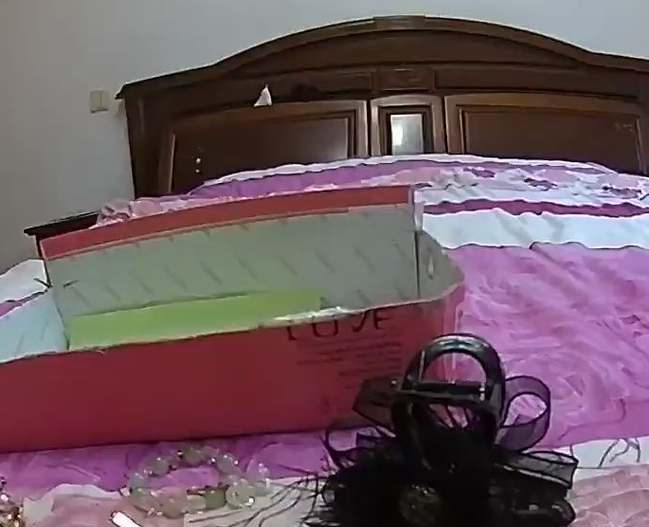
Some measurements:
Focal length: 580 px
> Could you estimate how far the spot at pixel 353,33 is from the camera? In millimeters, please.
1974
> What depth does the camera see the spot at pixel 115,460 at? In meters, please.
0.237
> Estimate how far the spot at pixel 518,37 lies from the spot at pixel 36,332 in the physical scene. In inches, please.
76.7
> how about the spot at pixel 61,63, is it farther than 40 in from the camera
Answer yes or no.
Yes.
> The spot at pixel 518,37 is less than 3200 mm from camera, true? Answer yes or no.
Yes.
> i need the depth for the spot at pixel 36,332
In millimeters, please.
379
